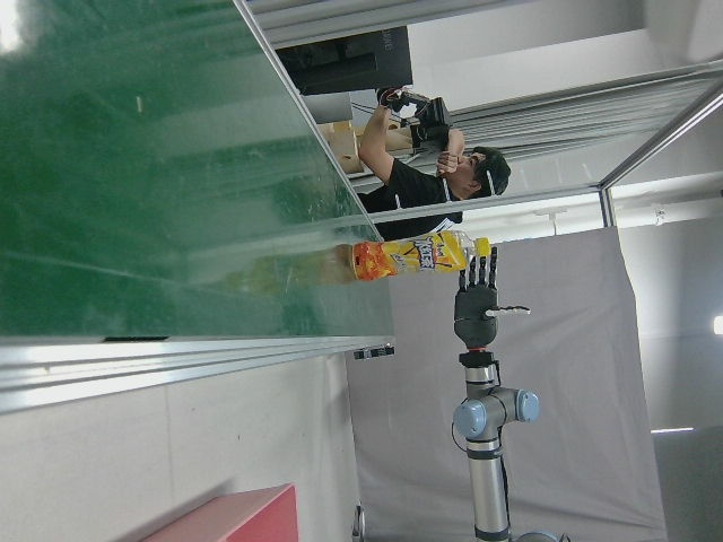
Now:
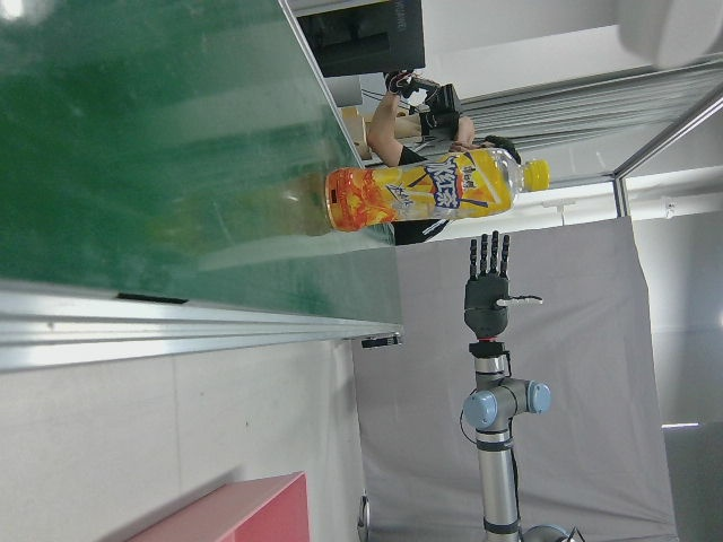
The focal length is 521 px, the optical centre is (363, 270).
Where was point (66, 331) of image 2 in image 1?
[61, 372]
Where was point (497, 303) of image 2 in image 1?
[486, 313]
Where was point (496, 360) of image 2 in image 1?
[486, 370]
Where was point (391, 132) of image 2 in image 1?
[382, 145]
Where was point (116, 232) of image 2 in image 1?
[106, 282]
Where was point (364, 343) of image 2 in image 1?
[356, 355]
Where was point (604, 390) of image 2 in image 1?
[594, 397]
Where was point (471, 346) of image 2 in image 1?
[461, 356]
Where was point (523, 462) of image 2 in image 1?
[514, 469]
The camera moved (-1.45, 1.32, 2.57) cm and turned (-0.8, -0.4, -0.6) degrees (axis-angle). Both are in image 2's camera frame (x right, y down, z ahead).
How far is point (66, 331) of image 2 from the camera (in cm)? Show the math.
Match in image 1: (61, 372)
Lens distortion: small
Without the rotation = (61, 372) rotated by (0.8, 0.4, 0.6) degrees = (66, 361)
Shift in y = 361 - 331 = 30 px
Pixels from centre = 361 - 270 = 91 px
Depth = (focal length * move down - pixels from centre * move ahead) / shift = (521 * 1.32 - 91 * 2.57) / 30 = (687.72 - 233.87) / 30 = 453.85 / 30 = 15.1 cm
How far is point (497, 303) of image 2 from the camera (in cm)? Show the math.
Match in image 1: (486, 313)
Lens distortion: small
Without the rotation = (486, 313) rotated by (0.8, 0.4, 0.6) degrees = (489, 307)
Shift in x = 489 - 497 = -8 px, too small to triangulate
Depth ≈ 130.4 cm
